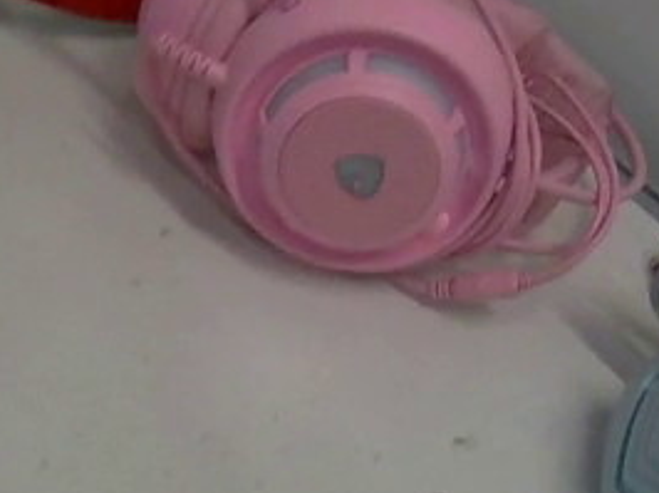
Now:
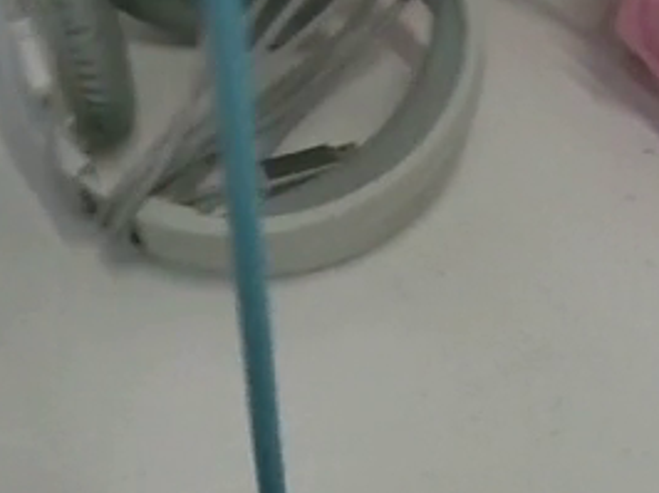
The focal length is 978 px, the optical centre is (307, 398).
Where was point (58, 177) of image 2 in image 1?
out of view
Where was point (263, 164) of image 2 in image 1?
out of view
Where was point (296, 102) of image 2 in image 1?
out of view
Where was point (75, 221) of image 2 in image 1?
out of view
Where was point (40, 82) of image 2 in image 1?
out of view
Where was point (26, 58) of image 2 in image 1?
out of view
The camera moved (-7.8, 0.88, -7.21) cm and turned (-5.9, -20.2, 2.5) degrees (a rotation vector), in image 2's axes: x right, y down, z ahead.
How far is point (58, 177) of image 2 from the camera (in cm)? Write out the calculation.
In image 1: out of view, so can't triangulate
Estimated depth ~ 36.6 cm
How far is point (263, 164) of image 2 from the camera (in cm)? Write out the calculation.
In image 1: out of view, so can't triangulate
Estimated depth ~ 41.3 cm
